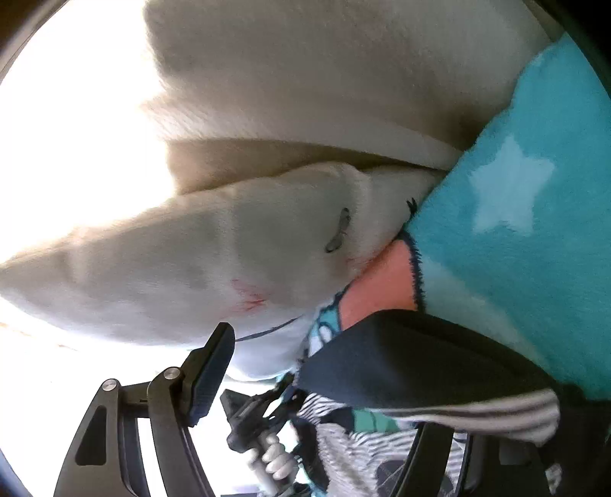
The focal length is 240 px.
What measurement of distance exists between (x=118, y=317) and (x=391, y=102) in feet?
0.560

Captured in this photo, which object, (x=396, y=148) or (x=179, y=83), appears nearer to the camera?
(x=179, y=83)

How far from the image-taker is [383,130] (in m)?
0.099

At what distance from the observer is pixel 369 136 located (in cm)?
10.0

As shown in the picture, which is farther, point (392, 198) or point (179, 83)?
point (392, 198)

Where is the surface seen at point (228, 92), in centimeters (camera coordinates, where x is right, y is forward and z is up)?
(-2.9, 7.0, 6.6)

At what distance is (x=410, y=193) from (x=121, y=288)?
0.170 meters

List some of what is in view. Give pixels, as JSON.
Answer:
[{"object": "blanket", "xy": [508, 190]}]

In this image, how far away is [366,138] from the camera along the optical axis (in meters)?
0.101

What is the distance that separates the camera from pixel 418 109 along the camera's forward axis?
0.294ft

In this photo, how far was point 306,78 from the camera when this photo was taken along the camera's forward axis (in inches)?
2.87

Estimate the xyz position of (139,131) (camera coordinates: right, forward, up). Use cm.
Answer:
(-6.9, 6.9, 5.5)

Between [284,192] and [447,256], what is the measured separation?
0.102 metres

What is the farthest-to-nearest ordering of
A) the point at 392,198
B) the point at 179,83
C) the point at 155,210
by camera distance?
the point at 392,198 > the point at 155,210 > the point at 179,83

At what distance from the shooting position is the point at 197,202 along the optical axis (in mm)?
90

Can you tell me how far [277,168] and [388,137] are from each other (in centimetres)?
6.0

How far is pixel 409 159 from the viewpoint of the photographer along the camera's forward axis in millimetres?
118

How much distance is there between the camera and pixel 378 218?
13.7 centimetres
